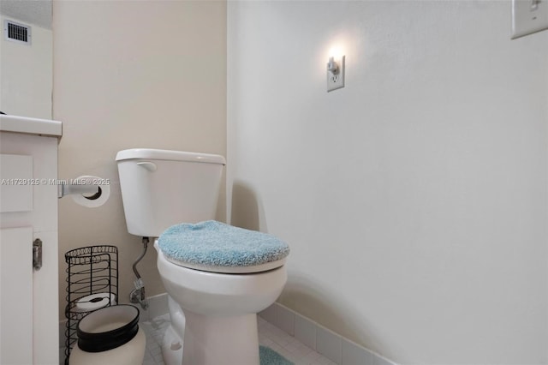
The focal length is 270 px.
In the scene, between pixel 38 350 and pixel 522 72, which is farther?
pixel 522 72

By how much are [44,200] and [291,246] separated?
0.86 m

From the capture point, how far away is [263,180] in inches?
51.2

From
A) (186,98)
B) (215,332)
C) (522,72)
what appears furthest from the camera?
(186,98)

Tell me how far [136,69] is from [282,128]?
28.8 inches

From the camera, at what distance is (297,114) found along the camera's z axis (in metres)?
1.13

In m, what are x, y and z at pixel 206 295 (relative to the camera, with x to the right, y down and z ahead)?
(-0.17, 0.28, 0.67)

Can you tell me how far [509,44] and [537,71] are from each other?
89 mm

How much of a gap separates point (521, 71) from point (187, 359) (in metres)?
1.16

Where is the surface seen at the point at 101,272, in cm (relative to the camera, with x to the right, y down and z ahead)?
(-73, 38, 113)

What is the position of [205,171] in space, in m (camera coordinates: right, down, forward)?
(-0.30, -0.05, 1.17)

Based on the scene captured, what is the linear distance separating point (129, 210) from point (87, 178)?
0.58 meters

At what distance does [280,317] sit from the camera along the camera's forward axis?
119 cm

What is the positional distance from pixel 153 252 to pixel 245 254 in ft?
2.74

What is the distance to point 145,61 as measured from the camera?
126 centimetres

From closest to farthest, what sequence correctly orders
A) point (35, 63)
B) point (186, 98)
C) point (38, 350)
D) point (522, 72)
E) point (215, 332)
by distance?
point (38, 350), point (522, 72), point (215, 332), point (35, 63), point (186, 98)

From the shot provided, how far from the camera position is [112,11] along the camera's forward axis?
1.17 metres

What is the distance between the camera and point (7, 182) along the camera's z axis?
1.45ft

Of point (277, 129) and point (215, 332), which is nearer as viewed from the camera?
point (215, 332)

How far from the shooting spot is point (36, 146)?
47 centimetres

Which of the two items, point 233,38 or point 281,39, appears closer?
point 281,39

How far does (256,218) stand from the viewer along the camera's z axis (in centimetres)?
134

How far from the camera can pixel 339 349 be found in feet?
3.12
